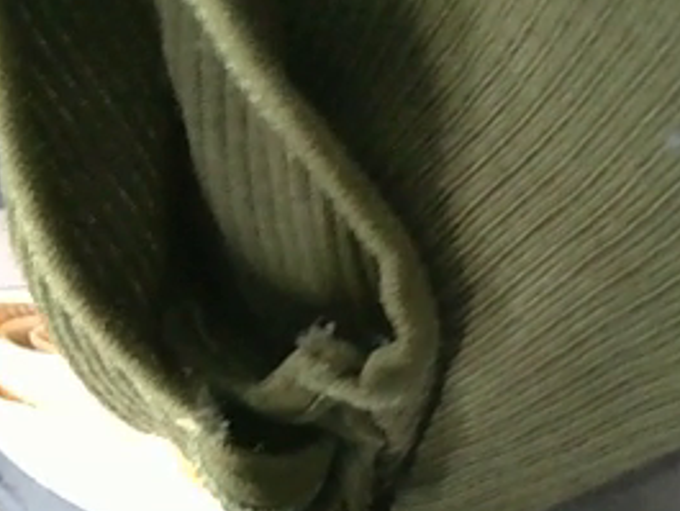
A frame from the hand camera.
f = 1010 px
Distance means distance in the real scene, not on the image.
What's the straight distance from the spot at pixel x=476, y=14 over to the spot at pixel x=311, y=417? Roughly is fine. Spell it out.
=> Four centimetres.
Between the spot at pixel x=370, y=157 and the spot at pixel x=383, y=389, how far is it? Roughly is fine. Spell it out.
=> Two centimetres.
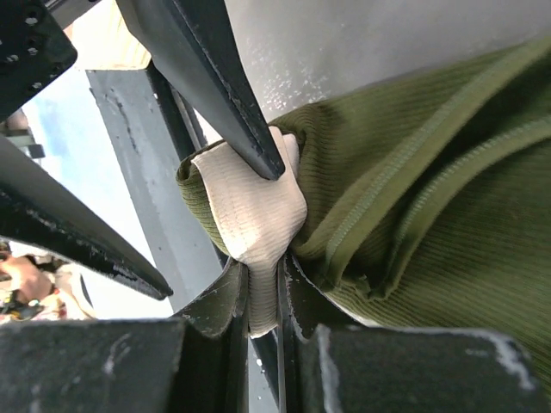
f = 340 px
What's the straight distance from the spot at pixel x=268, y=97 over to the spot at pixel x=299, y=334? Roughly is fine. Spell it out.
=> Twelve centimetres.
Between the spot at pixel x=344, y=237 and the spot at pixel x=57, y=76, how far is it? Roughly is fine. Spell it out.
=> Eleven centimetres.
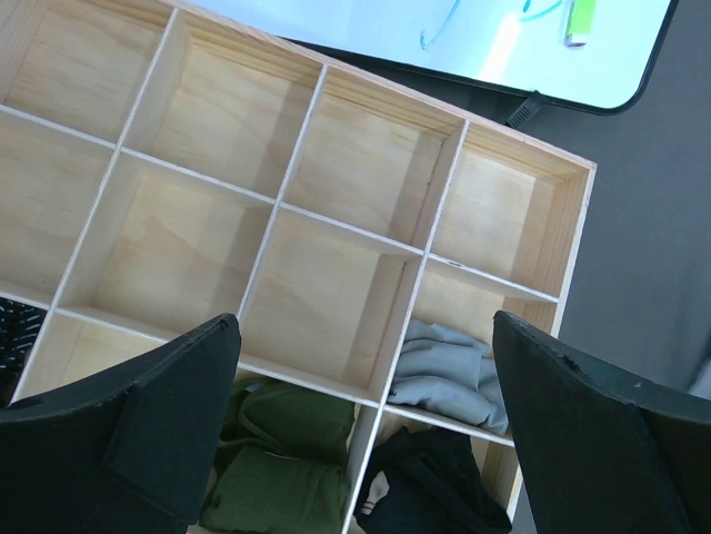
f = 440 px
What's the straight distance from the spot at pixel x=126, y=47 over to the spot at pixel x=528, y=82? Roughly is fine. Spell it out.
=> Thirty-one centimetres.
Between the spot at pixel x=397, y=404 and the spot at pixel x=112, y=78, how far is it? Roughly is fine. Spell it out.
=> Thirty-two centimetres.
